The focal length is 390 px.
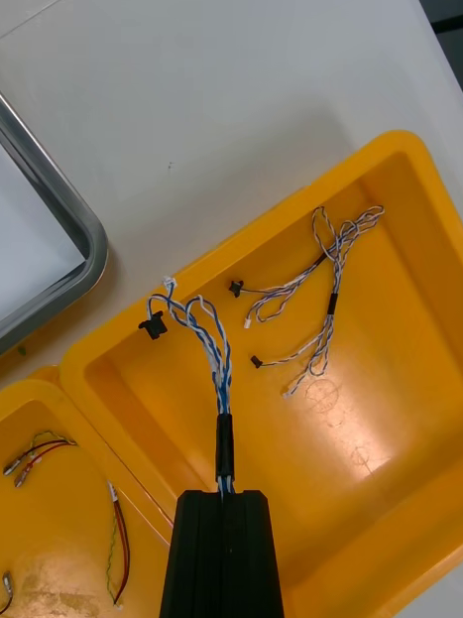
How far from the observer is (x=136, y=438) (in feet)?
0.911

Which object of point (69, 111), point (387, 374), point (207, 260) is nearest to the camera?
point (207, 260)

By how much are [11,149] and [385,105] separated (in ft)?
1.019

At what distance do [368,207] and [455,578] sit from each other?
1.354 ft

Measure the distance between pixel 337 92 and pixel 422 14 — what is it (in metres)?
0.104

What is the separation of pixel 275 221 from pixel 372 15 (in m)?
0.219

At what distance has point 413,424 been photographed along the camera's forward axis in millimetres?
387

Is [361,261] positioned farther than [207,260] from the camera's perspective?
Yes

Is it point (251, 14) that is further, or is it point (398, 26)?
point (398, 26)

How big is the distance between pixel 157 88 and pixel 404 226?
0.232 meters

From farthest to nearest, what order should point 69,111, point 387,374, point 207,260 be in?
1. point 387,374
2. point 69,111
3. point 207,260

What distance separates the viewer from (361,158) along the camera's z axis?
275 millimetres

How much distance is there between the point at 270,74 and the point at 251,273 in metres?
0.164

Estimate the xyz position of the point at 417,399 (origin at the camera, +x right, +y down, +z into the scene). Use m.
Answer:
(0.182, 0.089, 0.384)

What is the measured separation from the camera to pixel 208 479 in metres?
0.352

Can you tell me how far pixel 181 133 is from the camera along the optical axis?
314mm

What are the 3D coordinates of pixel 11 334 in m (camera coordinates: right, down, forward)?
(-0.161, 0.019, 0.280)

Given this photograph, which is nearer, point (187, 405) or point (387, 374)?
point (187, 405)

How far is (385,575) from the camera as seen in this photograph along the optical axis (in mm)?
346

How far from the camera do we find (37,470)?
0.321 metres

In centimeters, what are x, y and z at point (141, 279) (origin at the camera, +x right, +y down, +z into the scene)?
(-7.4, -2.4, 32.2)

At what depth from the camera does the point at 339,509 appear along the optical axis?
0.383 m

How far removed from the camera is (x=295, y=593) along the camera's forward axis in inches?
14.83
